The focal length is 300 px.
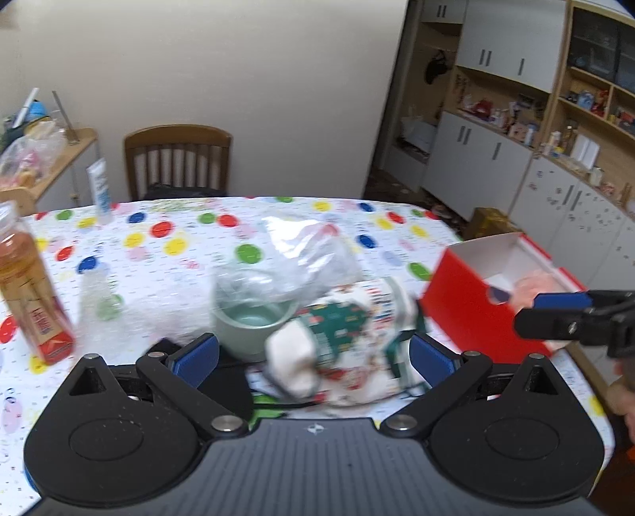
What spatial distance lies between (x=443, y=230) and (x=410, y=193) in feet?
7.336

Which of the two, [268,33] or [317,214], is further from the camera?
[268,33]

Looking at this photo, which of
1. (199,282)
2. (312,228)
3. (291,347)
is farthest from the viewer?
(199,282)

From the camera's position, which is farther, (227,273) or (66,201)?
(66,201)

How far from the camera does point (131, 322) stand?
1.035 ft

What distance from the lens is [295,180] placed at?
4.443 feet

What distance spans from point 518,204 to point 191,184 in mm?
2065

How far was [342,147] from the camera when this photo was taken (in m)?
1.332

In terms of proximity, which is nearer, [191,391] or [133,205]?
[191,391]

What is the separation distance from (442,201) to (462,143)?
0.566 meters

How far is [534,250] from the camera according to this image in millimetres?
468

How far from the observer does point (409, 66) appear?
2.483 meters

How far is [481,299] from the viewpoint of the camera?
1.083ft

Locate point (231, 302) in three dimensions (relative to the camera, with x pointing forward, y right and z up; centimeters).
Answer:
(27.1, -7.9, -3.6)

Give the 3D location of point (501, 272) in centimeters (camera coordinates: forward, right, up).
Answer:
(54.9, 40.1, -1.7)

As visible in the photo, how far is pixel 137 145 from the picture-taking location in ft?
3.057

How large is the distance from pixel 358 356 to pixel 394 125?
3170 mm

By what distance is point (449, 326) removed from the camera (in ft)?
1.259

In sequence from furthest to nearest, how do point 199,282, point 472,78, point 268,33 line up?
point 472,78, point 268,33, point 199,282

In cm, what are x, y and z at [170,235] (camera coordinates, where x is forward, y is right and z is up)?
(46.6, -24.6, 4.9)

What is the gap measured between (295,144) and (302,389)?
1186mm

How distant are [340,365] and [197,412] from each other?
0.192 metres

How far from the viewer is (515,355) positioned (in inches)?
11.25
